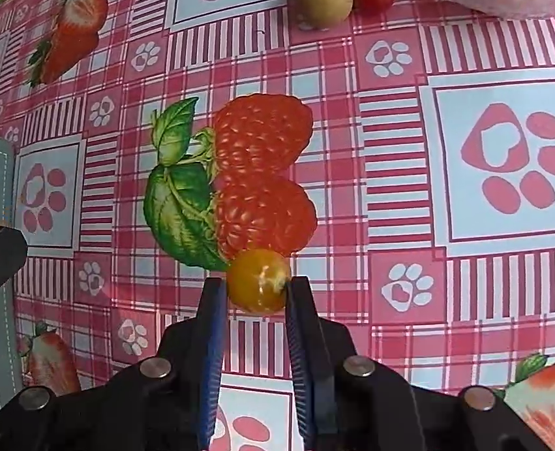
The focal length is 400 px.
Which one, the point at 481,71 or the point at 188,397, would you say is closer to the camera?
the point at 188,397

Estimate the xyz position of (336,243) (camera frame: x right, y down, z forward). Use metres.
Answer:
(0.023, 0.007, 0.156)

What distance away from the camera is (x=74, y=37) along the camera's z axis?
0.733 ft

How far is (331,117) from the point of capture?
16.2 centimetres

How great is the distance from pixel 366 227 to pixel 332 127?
43 millimetres

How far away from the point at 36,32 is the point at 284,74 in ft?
0.723

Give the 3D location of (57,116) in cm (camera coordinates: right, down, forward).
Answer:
(-13.8, -6.7, 21.9)

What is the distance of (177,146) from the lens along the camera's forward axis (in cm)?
18.5

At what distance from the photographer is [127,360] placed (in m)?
0.185

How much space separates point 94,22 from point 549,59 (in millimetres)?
262

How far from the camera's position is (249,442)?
160 millimetres

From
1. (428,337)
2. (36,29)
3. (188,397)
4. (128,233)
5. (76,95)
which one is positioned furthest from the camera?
(36,29)

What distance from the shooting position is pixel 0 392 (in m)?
0.191

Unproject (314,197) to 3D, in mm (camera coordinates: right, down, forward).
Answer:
(15, -11, 161)

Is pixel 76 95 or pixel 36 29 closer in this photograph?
pixel 76 95

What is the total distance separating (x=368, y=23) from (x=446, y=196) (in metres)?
0.083

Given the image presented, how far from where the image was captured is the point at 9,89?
0.810 feet

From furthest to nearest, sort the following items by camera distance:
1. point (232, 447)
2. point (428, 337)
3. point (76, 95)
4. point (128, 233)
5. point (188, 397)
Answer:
point (76, 95)
point (128, 233)
point (232, 447)
point (428, 337)
point (188, 397)

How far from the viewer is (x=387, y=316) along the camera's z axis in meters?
0.147

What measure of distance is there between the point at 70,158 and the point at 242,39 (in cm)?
12.2

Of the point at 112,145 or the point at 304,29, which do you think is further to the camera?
the point at 112,145

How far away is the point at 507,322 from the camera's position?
13.1cm

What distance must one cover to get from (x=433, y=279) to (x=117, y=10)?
23.4cm
